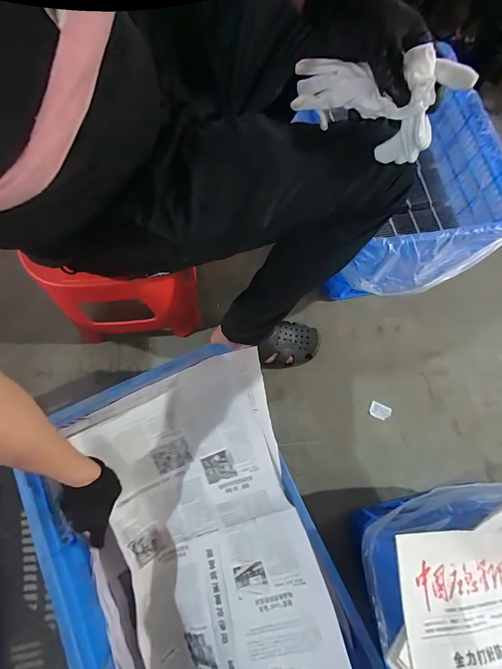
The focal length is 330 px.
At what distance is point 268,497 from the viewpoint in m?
0.547

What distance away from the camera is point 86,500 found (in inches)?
21.23

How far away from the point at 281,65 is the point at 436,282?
1.469ft

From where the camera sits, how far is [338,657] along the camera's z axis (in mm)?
464

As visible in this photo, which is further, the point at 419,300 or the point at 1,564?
the point at 419,300

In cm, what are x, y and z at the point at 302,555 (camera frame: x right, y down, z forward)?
(8.2, 35.2, 52.1)

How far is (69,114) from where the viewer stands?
0.845 ft

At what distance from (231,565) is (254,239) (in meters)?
0.554

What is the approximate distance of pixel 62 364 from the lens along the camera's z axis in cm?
77.7

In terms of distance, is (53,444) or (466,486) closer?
(53,444)

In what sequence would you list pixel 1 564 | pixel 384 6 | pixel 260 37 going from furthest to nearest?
pixel 1 564 > pixel 260 37 > pixel 384 6

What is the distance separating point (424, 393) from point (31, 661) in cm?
94.2

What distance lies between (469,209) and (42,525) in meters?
1.026

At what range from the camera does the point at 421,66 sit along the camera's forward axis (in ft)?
1.056

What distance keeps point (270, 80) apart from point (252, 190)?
10.48 inches

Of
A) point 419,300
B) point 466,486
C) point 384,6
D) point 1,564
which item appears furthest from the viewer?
point 419,300

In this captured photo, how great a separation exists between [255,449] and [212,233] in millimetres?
366

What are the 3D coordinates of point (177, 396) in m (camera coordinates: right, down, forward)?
(-0.145, 0.122, 0.644)

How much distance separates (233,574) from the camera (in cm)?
57.0

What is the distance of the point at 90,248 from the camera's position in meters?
0.407

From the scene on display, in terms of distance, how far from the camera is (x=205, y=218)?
0.401 m

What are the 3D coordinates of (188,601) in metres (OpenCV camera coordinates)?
(-0.114, 0.487, 0.596)

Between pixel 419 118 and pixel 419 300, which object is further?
pixel 419 300
